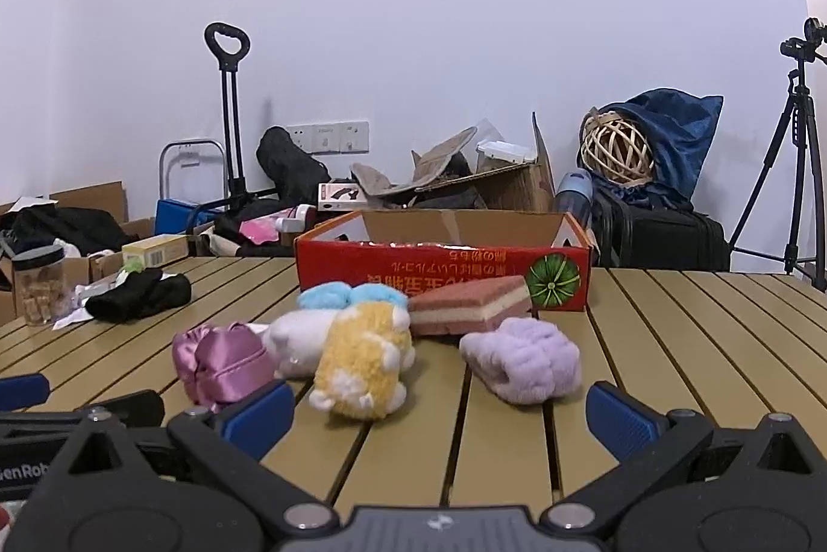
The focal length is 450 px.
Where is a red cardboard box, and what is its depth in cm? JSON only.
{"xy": [408, 250], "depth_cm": 47.8}
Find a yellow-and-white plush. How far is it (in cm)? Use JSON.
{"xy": [368, 348], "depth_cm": 27.8}
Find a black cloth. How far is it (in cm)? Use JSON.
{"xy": [144, 294], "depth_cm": 46.1}
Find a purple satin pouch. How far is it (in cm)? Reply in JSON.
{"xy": [221, 364], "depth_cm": 25.8}
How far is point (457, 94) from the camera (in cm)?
116.0
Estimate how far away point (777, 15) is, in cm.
92.7
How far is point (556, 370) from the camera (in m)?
0.29
